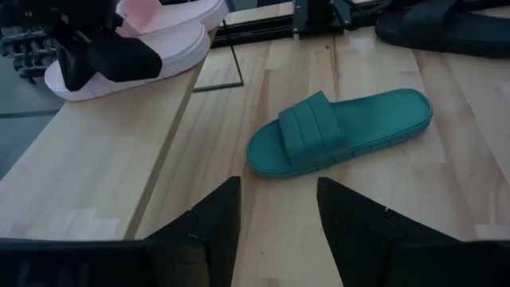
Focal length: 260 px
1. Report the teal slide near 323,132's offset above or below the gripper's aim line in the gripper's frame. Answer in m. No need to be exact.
0.04 down
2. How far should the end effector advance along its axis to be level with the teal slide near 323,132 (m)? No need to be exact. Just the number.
0.22
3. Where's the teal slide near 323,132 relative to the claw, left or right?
right
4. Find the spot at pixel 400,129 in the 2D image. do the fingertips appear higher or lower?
lower
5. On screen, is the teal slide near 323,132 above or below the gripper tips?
above
